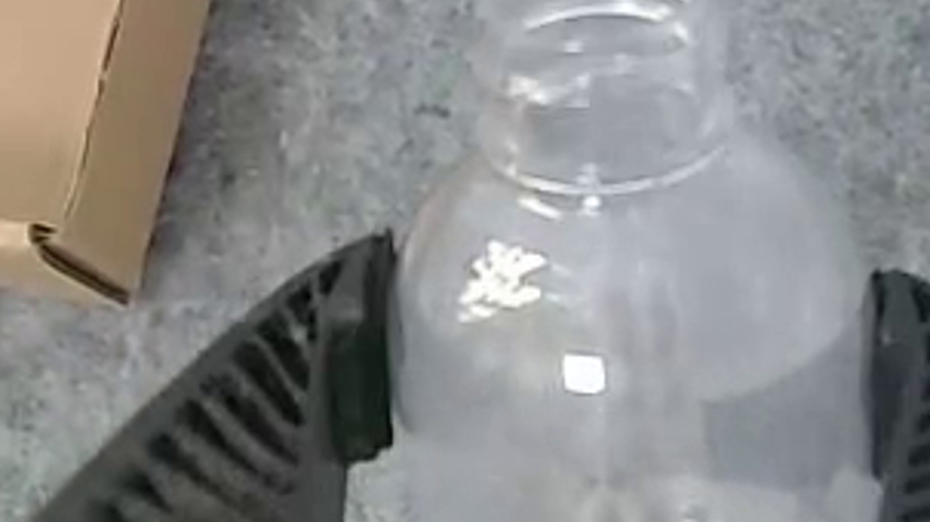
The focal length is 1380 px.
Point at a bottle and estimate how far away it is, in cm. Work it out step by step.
Position in the image: (633, 339)
Endpoints: (398, 388), (864, 368)
Apparent size = √((864 - 398)² + (388 - 368)²) = 466 px
Actual size ≈ 4.6 cm
Distance = focal length × actual size / apparent size = 1380 × 4.6 / 466 = 13.6 cm
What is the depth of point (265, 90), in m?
0.281
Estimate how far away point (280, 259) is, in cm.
26.9
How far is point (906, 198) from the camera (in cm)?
28.1
